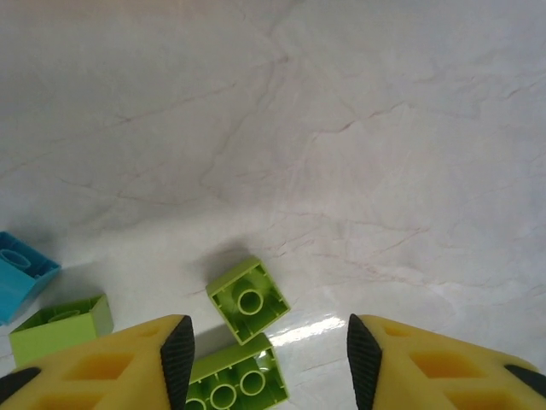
Which of the cyan brick at (21, 272) and the square lime brick at (248, 299) is the more distant one from the gripper's fingertips?
The cyan brick
For the long lime brick at (237, 383) to come in line with the fixed gripper, does it have to move right?
Yes
Which vertical direction, in this photo, should the gripper move to close the distance between itself and the long lime brick at (237, 383)?
Down
Is 10 centimetres forward too short, in the sense that the gripper's fingertips would stop short of the long lime brick at (237, 383)?
No
